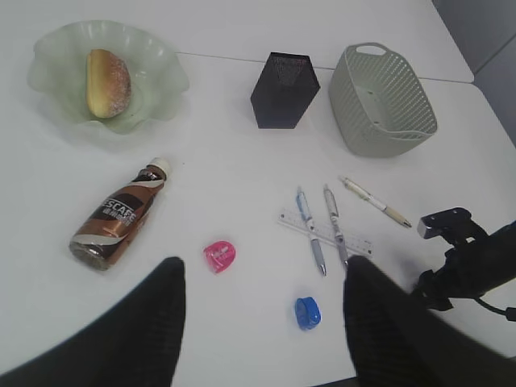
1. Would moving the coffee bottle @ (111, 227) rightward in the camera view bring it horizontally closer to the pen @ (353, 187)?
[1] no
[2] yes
[2] yes
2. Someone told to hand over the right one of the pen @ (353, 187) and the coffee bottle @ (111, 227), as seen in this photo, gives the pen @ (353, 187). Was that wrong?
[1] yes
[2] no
[2] no
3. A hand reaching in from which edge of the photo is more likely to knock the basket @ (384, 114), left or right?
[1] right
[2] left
[1] right
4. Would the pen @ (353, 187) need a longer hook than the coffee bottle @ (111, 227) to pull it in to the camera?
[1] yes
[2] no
[1] yes
